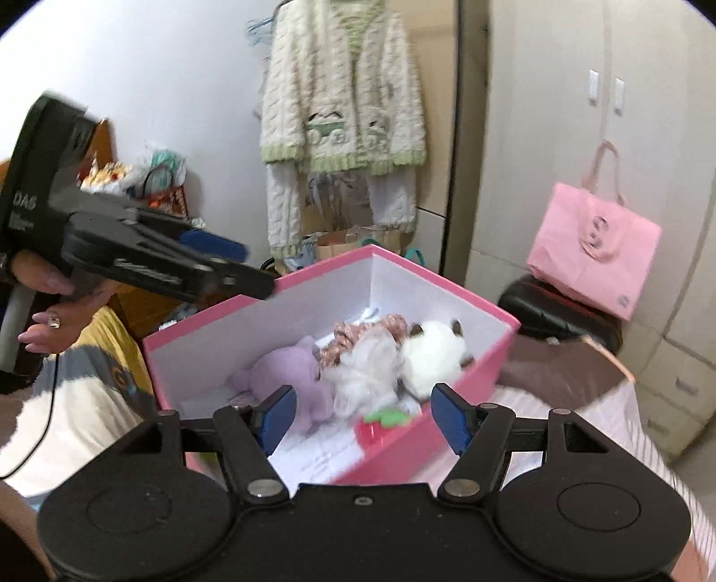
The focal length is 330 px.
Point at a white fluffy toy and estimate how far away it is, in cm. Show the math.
Location: (436, 354)
Endpoints: (402, 369), (466, 345)
Size in pixels = sqrt((466 - 402)^2 + (369 - 345)^2) = 68 px
Real size ≈ 6.9 cm
Depth = focal length * real size / size in pixels = 330 * 6.9 / 68 = 33.5 cm
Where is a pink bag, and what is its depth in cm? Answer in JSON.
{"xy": [595, 249], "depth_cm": 66.0}
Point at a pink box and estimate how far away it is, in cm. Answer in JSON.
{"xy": [192, 356], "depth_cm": 29.6}
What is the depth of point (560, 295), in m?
0.775
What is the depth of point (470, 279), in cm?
111.1
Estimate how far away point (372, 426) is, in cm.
28.4
